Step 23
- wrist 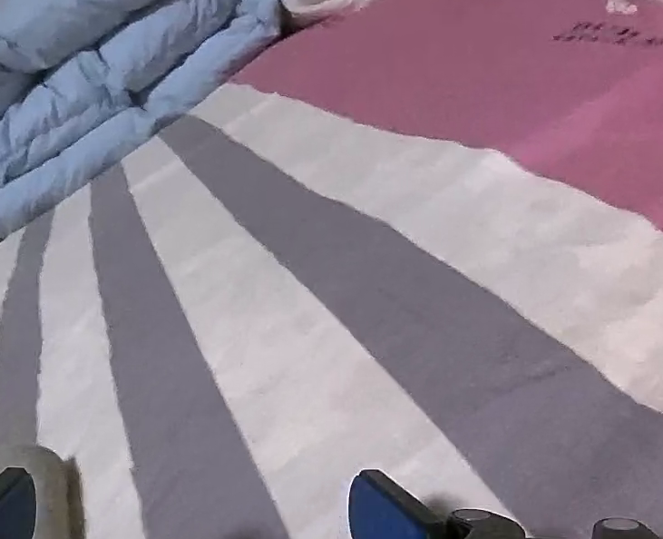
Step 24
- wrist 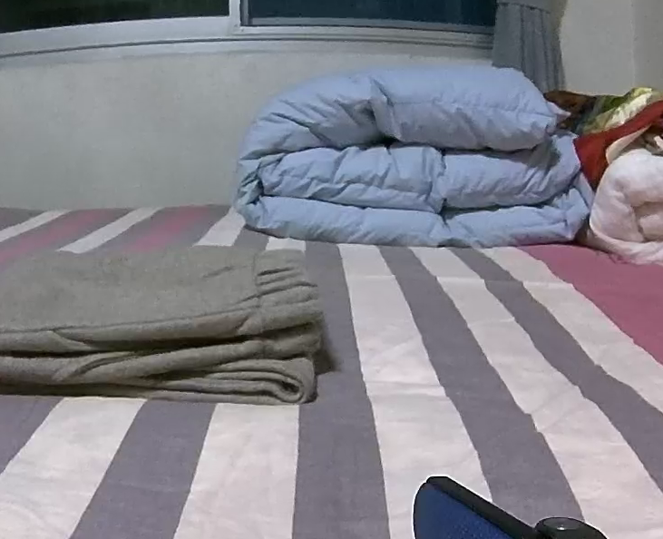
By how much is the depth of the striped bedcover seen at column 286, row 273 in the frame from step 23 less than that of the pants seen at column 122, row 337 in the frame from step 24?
100 mm
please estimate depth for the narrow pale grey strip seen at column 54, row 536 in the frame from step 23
About 242 mm
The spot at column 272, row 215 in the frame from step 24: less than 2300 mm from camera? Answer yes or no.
Yes
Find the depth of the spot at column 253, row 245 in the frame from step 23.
About 386 mm
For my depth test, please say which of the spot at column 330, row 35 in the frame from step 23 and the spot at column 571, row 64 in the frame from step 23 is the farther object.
The spot at column 330, row 35 in the frame from step 23
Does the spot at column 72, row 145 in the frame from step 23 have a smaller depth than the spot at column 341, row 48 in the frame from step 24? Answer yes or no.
Yes
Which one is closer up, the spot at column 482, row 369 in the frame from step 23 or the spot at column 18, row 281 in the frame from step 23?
The spot at column 482, row 369 in the frame from step 23
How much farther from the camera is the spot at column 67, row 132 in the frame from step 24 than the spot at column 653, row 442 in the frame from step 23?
1676 mm
